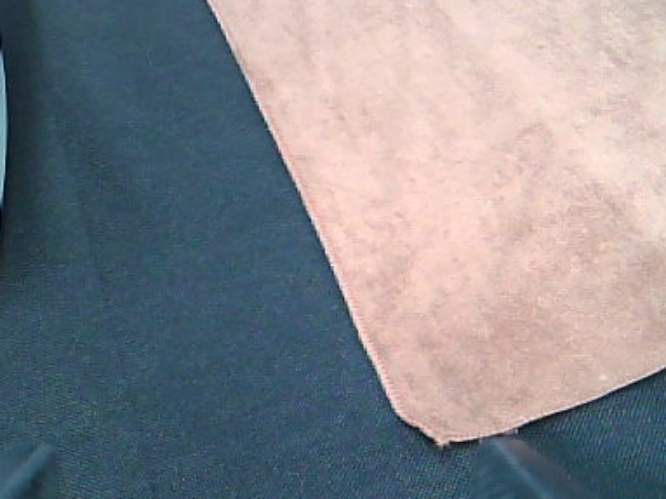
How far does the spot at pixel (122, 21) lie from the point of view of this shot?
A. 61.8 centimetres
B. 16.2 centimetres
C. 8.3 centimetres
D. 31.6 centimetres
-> A. 61.8 centimetres
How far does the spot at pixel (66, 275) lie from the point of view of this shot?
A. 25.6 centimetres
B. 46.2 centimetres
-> B. 46.2 centimetres
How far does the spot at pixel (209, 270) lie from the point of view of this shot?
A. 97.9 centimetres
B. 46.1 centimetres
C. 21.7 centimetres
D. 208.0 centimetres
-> B. 46.1 centimetres
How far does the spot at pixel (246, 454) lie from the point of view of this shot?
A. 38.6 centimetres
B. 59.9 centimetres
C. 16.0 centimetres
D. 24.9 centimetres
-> A. 38.6 centimetres
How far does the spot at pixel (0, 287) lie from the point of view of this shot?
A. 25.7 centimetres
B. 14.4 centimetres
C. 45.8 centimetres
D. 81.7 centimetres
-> C. 45.8 centimetres
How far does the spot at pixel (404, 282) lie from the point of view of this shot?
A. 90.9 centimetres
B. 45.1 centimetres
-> B. 45.1 centimetres
